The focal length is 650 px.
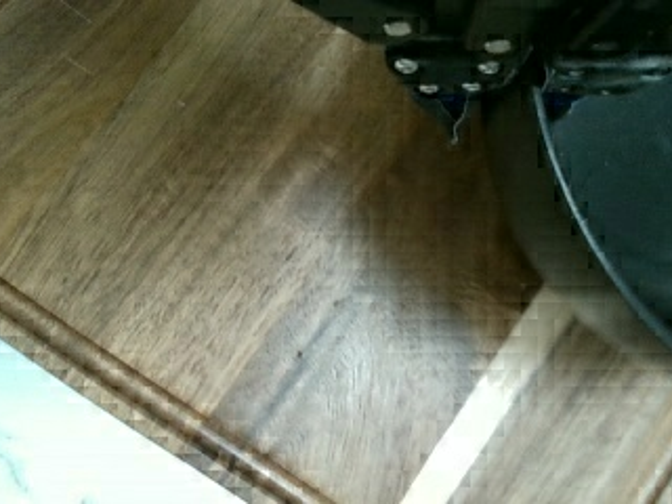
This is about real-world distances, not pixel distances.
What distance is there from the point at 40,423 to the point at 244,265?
88 millimetres

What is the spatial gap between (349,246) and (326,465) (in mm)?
77

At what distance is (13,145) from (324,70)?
0.349 ft

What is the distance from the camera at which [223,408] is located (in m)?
0.223

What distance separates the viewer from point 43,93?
216 millimetres

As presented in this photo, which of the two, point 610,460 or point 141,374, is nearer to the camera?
point 141,374

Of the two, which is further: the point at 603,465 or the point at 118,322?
the point at 603,465

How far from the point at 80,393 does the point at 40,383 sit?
21mm

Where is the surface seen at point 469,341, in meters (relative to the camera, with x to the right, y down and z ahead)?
(0.049, 0.032, 0.235)

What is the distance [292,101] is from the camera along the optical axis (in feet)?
0.752

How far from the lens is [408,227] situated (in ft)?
0.766

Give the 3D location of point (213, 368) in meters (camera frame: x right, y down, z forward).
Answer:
(-0.042, 0.040, 0.223)

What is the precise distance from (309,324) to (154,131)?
85mm

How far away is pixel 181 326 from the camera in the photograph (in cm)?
22.2

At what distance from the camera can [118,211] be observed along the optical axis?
219 mm

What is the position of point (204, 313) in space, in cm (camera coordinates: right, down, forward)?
(-4.5, 2.1, 22.3)

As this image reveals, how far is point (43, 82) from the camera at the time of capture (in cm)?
21.6

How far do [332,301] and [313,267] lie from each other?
14mm

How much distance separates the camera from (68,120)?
21.7 cm

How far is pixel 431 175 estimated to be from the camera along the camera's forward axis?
9.27 inches
